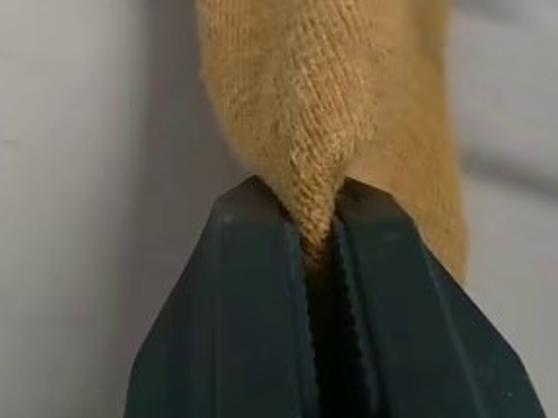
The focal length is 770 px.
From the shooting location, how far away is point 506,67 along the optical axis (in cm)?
17.3

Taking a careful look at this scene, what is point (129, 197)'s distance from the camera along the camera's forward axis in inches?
5.05

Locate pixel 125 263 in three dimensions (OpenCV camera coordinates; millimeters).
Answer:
(-24, 9, 121)

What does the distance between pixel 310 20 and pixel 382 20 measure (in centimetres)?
1.3

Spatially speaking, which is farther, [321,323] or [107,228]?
[107,228]

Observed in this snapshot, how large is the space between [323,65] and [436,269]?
33 mm

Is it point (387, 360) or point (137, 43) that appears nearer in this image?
point (387, 360)

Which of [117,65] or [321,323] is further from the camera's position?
[117,65]

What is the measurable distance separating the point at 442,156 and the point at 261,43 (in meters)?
0.04

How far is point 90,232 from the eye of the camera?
4.85 inches

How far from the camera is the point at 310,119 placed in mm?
88

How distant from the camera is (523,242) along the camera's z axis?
0.14m

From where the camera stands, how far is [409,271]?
73 mm

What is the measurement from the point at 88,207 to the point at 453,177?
6.1 centimetres

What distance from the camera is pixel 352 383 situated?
67 millimetres

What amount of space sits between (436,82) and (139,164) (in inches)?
2.22

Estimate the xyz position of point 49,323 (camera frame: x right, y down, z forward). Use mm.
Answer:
(-34, 17, 113)

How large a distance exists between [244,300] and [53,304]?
5.6 cm

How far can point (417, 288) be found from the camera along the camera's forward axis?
0.07m

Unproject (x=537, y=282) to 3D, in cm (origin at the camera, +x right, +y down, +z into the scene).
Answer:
(4.5, 1.3, 13.9)

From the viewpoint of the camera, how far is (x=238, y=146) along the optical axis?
103mm
